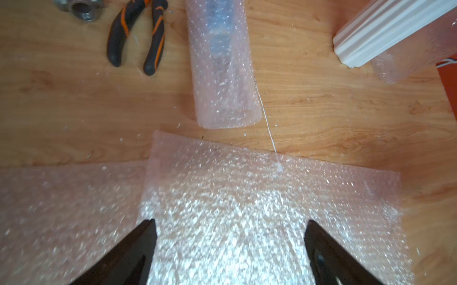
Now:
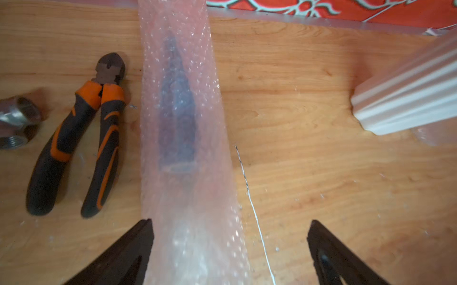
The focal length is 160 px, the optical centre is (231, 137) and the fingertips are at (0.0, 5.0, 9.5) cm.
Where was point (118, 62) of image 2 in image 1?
out of view
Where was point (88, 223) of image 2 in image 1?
[144, 82]
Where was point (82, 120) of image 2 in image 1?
[138, 8]
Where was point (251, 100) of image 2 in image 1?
[259, 25]
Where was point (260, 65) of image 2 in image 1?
[266, 2]
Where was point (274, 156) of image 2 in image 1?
[275, 67]
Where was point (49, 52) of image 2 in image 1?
out of view
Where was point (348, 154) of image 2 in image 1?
[328, 76]
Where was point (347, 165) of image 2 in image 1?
[327, 83]
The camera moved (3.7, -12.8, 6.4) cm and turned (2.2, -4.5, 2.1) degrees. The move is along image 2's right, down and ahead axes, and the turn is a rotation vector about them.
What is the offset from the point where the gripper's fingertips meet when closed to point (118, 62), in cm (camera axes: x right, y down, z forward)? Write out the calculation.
Same point in image 1: out of view, so can't triangulate
Estimated depth ≈ 17.9 cm
Right of the camera ≈ -12.7 cm
Down from the camera ≈ -7.9 cm
From the fingertips = (right, down, depth) - fingertips = (-12.7, -7.9, 17.9) - (0.0, 5.0, 9.5) = (-12.7, -12.9, 8.4) cm
Between the fingers? no
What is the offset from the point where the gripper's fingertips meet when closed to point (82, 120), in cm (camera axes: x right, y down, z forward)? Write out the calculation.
Same point in image 1: (138, 8)
Lens distortion: small, but non-square pixels can throw off triangulation
Estimated depth ≈ 15.6 cm
Right of the camera = (x - centre x) * depth / focal length = (82 - 231) * 15.6 / 160 = -14.5 cm
Down from the camera = (y - centre y) * depth / focal length = (120 - 137) * 15.6 / 160 = -1.7 cm
From the fingertips = (right, down, depth) - fingertips = (-14.5, -1.7, 15.6) - (0.0, 5.0, 9.5) = (-14.5, -6.7, 6.1) cm
Between the fingers? no
